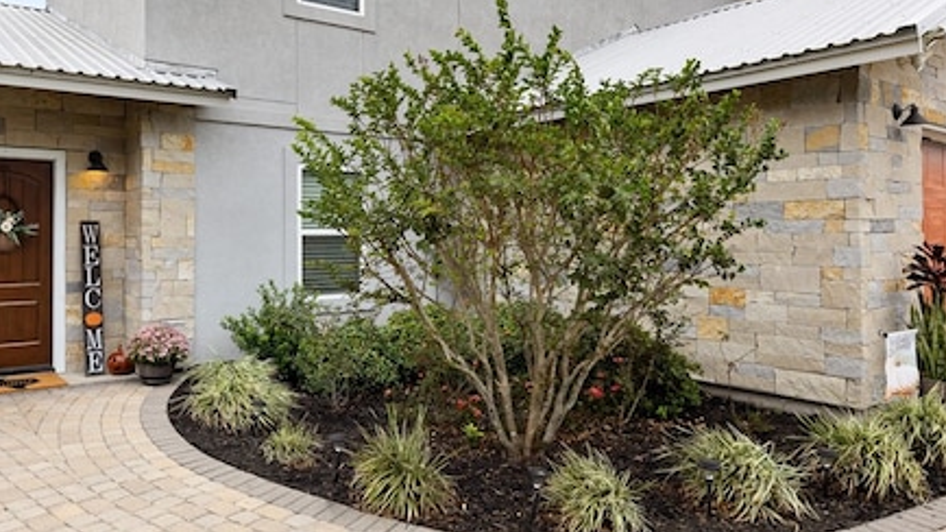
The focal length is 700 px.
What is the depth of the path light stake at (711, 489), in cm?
404.7
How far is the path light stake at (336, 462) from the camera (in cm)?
455.9
